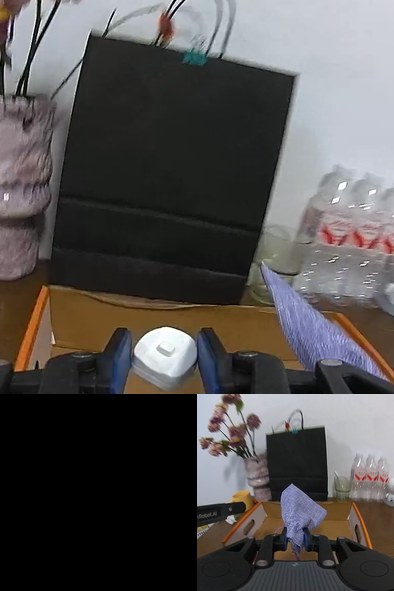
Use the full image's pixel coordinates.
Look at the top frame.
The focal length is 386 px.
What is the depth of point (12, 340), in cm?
38.8
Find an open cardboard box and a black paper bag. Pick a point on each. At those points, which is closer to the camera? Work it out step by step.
Open cardboard box: at (86, 310), depth ≈ 38.0 cm
Black paper bag: at (173, 171), depth ≈ 45.6 cm
Comparison: 38.0 < 45.6
Answer: open cardboard box
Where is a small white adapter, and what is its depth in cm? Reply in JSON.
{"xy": [166, 357], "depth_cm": 13.1}
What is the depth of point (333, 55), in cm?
51.0
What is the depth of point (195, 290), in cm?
50.6
